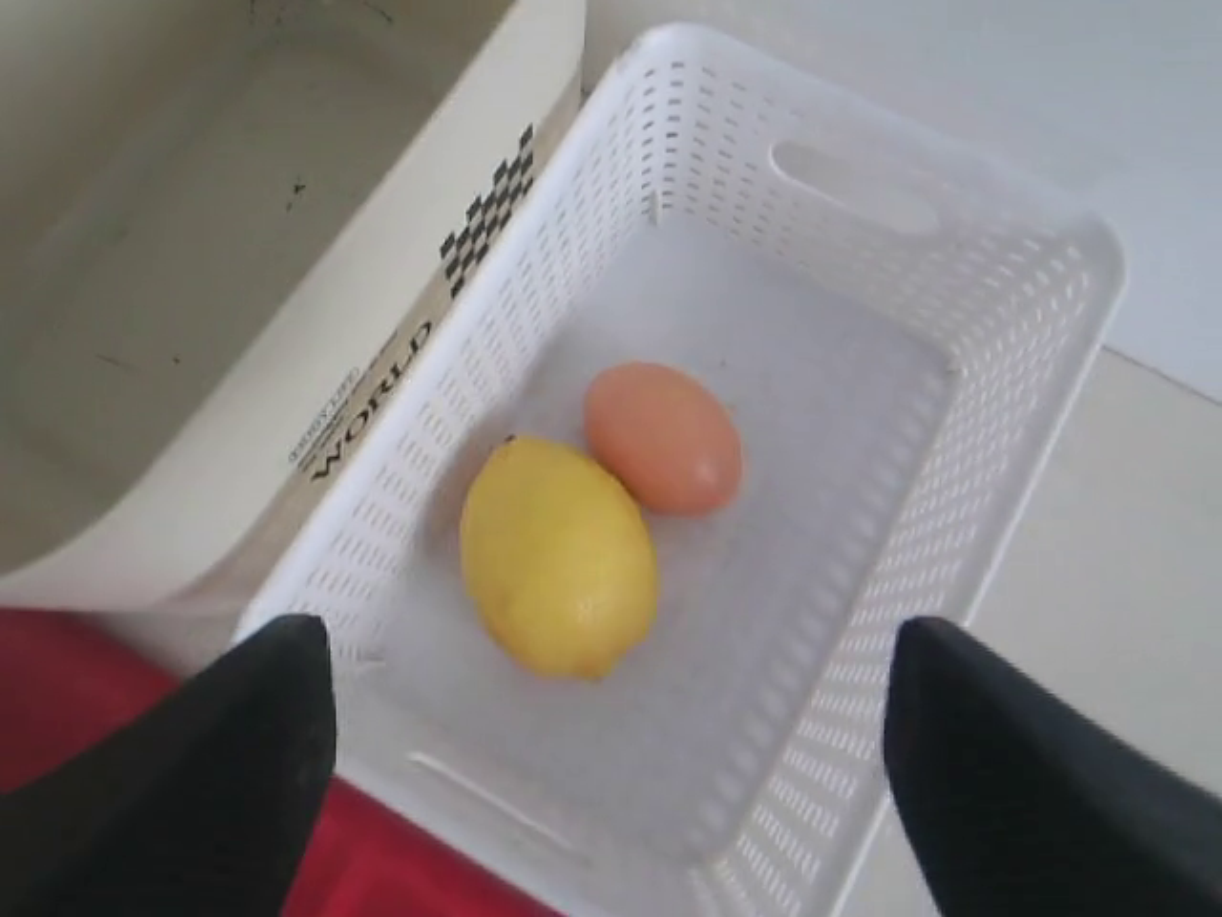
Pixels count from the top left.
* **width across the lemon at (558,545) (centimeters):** 6.6
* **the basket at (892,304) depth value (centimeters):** 31.7
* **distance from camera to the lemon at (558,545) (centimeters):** 25.6
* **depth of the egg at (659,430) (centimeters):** 28.1
